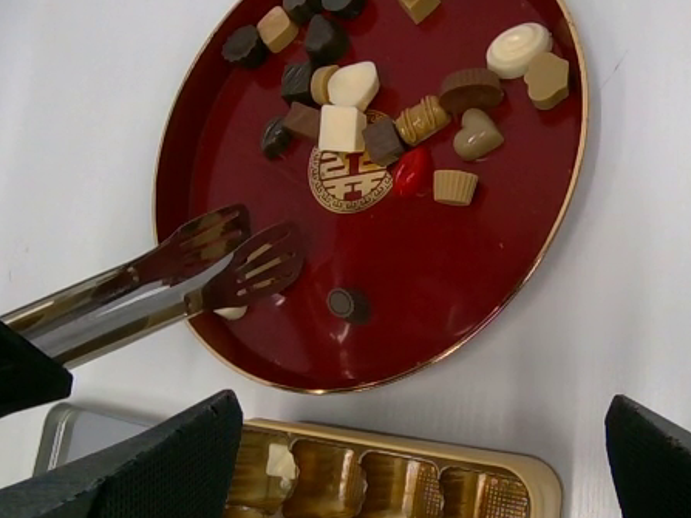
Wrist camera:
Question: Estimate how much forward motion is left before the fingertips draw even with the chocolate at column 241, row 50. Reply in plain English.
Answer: The chocolate at column 241, row 50 is 13.4 inches ahead.

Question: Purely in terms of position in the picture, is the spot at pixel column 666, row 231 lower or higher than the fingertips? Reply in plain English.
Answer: The spot at pixel column 666, row 231 is higher in the picture.

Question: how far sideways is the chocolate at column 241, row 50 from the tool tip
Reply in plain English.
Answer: Probably 5.2 inches to the left.

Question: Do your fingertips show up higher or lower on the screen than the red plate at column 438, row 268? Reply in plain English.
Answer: In the picture, the fingertips appear lower than the red plate at column 438, row 268.

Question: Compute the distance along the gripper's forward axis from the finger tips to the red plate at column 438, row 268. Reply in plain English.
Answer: That'd be 6.9 inches.

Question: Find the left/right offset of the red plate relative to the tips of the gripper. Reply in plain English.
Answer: 0.2 inches to the right, more or less.

